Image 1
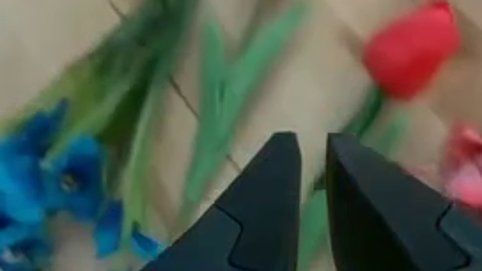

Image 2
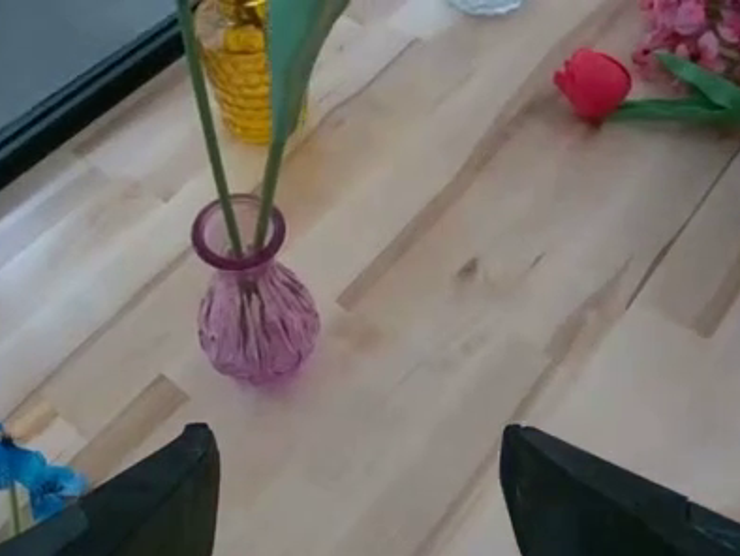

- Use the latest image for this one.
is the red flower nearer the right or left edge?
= right
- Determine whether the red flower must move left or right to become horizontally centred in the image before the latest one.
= left
